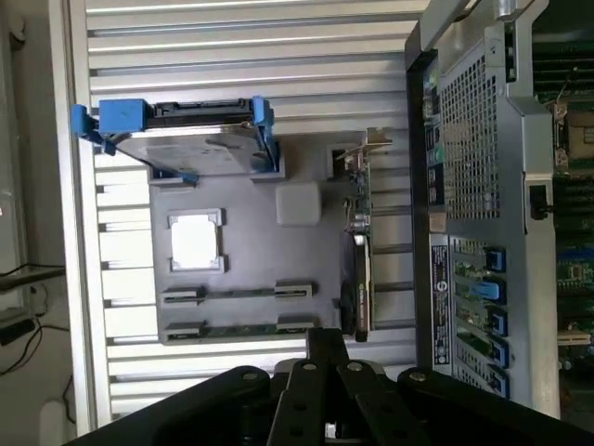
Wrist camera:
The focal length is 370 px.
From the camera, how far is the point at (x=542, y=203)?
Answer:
20.7 centimetres
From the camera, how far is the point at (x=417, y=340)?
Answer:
36.6 centimetres
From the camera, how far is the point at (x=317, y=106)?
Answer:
37.8 centimetres
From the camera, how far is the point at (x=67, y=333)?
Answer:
123.5 centimetres
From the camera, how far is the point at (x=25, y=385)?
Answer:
124.2 centimetres
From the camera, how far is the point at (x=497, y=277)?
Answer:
23.6 centimetres
